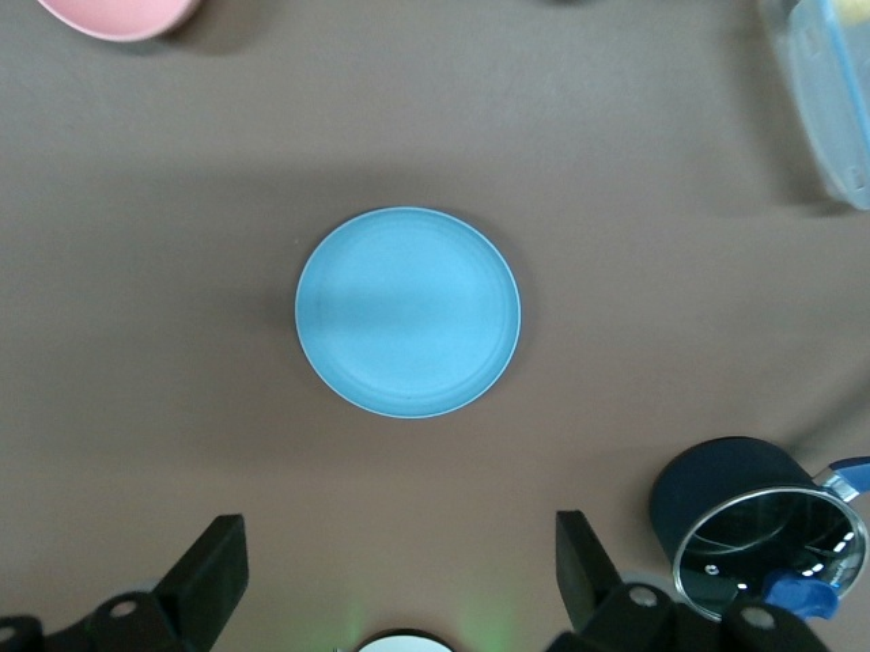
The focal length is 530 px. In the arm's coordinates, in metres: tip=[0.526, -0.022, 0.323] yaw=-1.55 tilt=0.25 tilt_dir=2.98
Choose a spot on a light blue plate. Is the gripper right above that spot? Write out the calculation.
Light blue plate: pixel (409, 298)
Going straight down, the gripper lands at: (438, 265)
Offset right in the image ≈ -0.027 m
Offset up in the image ≈ -0.029 m
Image right, in the arm's axes = (cos(yaw), sin(yaw)) = (cos(-1.55), sin(-1.55)) = (0.021, -1.000)
Image up, in the arm's axes = (-sin(yaw), cos(yaw)) = (1.000, 0.021)
Move = offset right · image right + offset up · image up = -0.027 · (0.021, -1.000) + (-0.029) · (1.000, 0.021) = (-0.030, 0.026) m
Target = tip + move = (0.526, -0.022) + (-0.030, 0.026) = (0.496, 0.004) m
Distance to move = √((-0.030)² + 0.026²) = 0.040 m
Lined up (within 0.02 m)? 0.040 ≥ 0.02, so no
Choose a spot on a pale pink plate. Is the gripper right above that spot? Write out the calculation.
Pale pink plate: pixel (128, 21)
Going straight down, the gripper lands at: (438, 265)
Offset right in the image ≈ -0.222 m
Offset up in the image ≈ 0.190 m
Image right, in the arm's axes = (cos(yaw), sin(yaw)) = (cos(-1.55), sin(-1.55)) = (0.021, -1.000)
Image up, in the arm's axes = (-sin(yaw), cos(yaw)) = (1.000, 0.021)
Move = offset right · image right + offset up · image up = -0.222 · (0.021, -1.000) + 0.190 · (1.000, 0.021) = (0.185, 0.226) m
Target = tip + move = (0.526, -0.022) + (0.185, 0.226) = (0.711, 0.204) m
Distance to move = √(0.185² + 0.226²) = 0.292 m
Lined up (within 0.02 m)? 0.292 ≥ 0.02, so no
